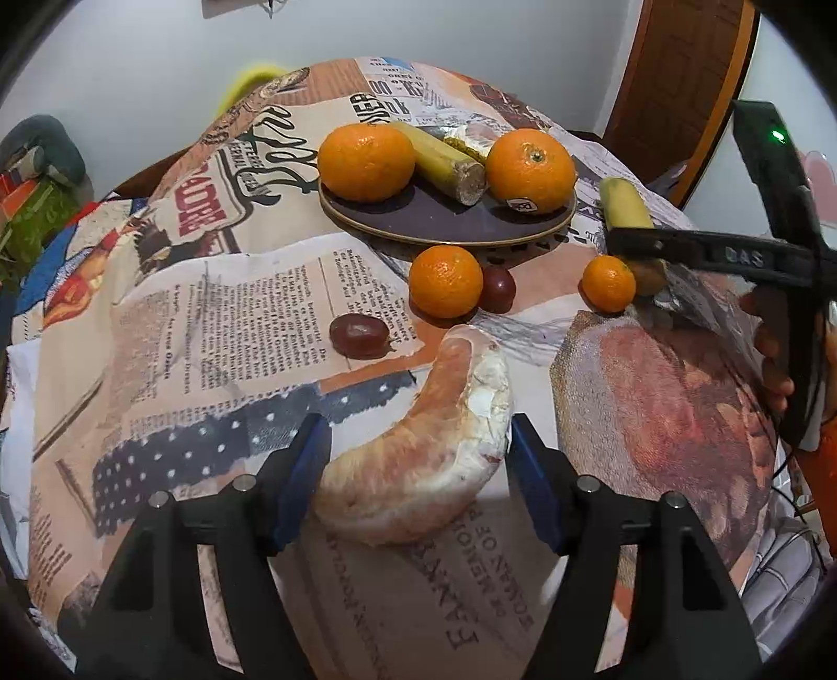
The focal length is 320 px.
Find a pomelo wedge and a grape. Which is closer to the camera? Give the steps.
Pomelo wedge: pixel (424, 461), depth: about 9.3 cm
Grape: pixel (359, 334), depth: about 13.5 cm
Depths: 9.3 < 13.5
Answer: pomelo wedge
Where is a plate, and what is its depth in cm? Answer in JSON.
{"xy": [444, 223], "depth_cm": 19.8}
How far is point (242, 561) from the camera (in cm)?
4.6
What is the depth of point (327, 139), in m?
0.18
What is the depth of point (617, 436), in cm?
11.6
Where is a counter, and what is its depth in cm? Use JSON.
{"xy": [210, 324], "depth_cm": 13.7}
